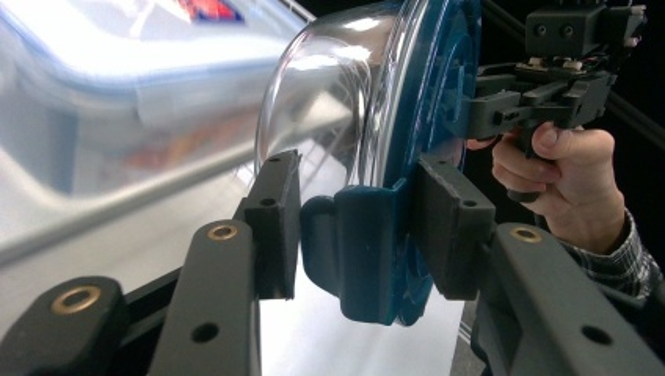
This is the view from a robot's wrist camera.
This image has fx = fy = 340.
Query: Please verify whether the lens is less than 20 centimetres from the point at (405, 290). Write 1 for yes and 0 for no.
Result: 1
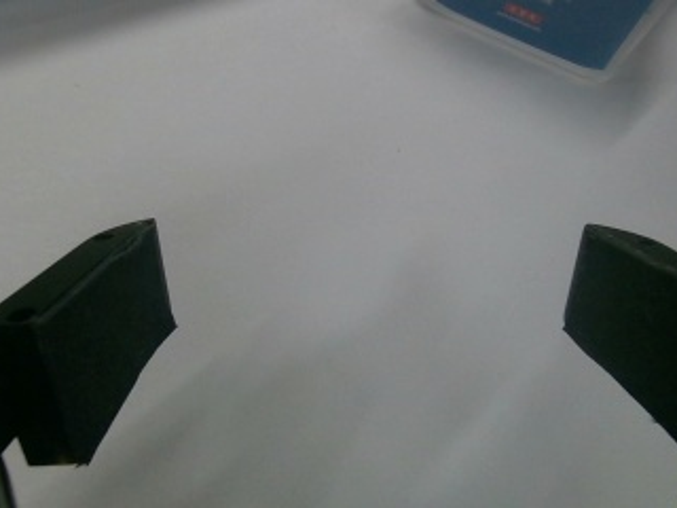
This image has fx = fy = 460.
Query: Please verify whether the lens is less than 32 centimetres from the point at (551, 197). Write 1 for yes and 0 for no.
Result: 1
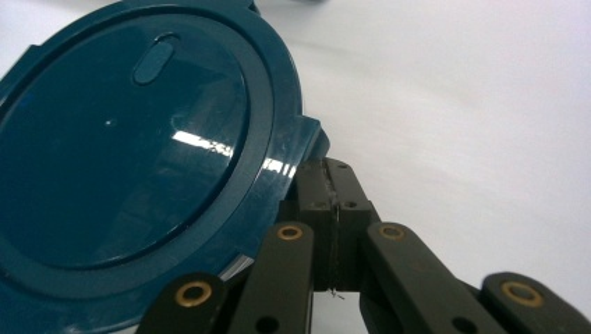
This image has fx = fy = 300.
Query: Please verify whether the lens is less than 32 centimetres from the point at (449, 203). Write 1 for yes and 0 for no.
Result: 1
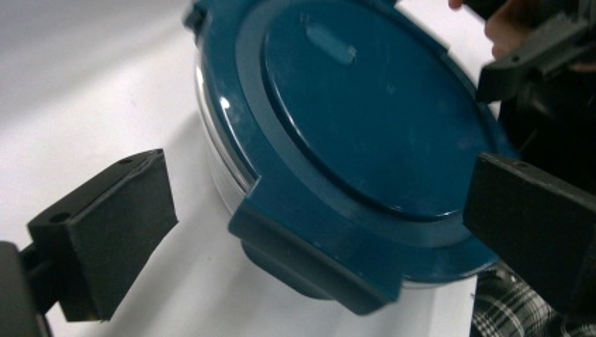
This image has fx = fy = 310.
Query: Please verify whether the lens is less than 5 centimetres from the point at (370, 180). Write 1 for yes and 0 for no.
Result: 0
